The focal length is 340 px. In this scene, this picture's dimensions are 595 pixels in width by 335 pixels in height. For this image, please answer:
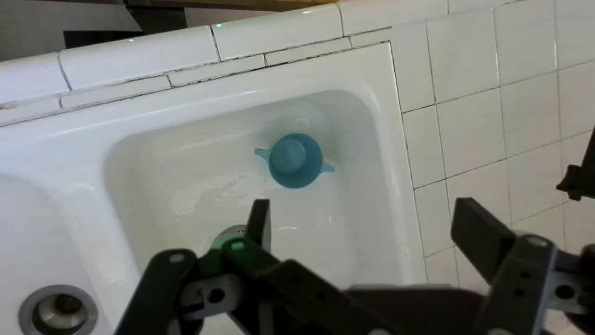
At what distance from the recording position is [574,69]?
54.2 centimetres

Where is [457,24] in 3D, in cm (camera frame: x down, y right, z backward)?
(-20.2, 21.9, -47.4)

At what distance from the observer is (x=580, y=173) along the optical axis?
385 millimetres

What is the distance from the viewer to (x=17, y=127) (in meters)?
0.36

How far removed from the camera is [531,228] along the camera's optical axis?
57.3 centimetres

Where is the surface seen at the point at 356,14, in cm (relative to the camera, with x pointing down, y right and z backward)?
(-19.8, 7.2, -43.5)

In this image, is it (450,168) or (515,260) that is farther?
(450,168)

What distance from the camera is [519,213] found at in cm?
56.0

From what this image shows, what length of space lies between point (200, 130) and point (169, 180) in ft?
0.33

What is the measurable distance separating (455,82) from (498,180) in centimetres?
17.7

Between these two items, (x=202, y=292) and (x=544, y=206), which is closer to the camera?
(x=202, y=292)

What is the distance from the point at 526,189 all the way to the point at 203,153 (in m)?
0.54

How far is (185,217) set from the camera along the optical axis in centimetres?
60.2

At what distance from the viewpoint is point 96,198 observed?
1.328ft

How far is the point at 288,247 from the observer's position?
2.170 feet

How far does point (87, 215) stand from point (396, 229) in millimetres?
411

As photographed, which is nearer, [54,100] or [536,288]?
[536,288]
